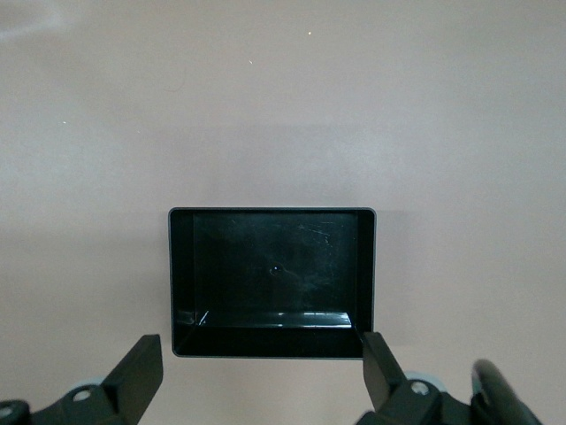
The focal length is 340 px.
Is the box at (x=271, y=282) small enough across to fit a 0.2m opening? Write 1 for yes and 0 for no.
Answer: 0
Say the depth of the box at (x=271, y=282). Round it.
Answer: 63cm
